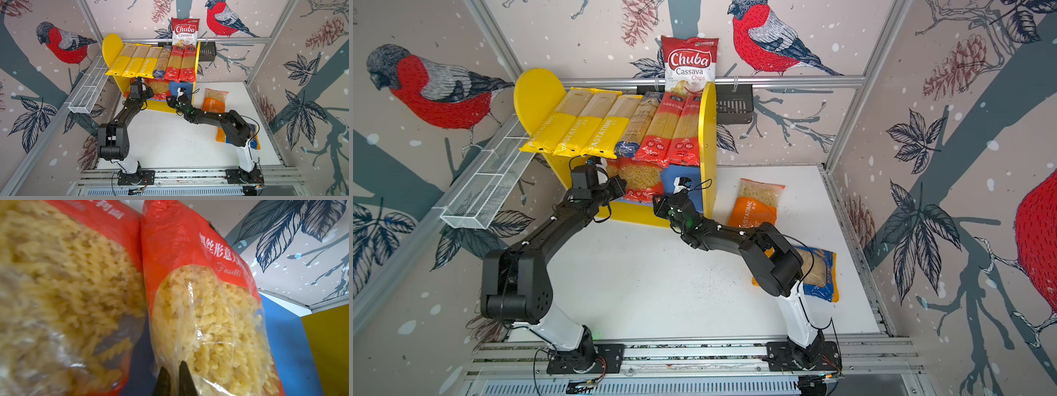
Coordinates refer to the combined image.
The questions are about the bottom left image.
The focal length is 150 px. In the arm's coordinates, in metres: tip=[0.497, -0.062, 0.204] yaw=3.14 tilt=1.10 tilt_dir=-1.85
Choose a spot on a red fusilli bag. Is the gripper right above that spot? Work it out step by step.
Red fusilli bag: pixel (202, 314)
Where the gripper would land: (146, 373)
Gap right in the image: about 0.021 m
Gap up in the image: about 0.034 m
Image right, in the arm's axes = (cos(yaw), sin(yaw)) = (cos(3.14), sin(3.14)) = (-1.000, 0.002)
Image up, in the arm's axes = (-sin(yaw), cos(yaw)) = (-0.002, -1.000)
Move = gap right * image right + gap up * image up = 0.021 * (-1.000, 0.002) + 0.034 * (-0.002, -1.000) = (-0.021, -0.034) m
Goal = tip + move = (0.497, -0.062) + (-0.021, -0.034) = (0.476, -0.096) m
Length of the move = sqrt((-0.021)^2 + (-0.034)^2) = 0.040 m
Lined up (within 0.02 m)? 0.040 >= 0.02, so no
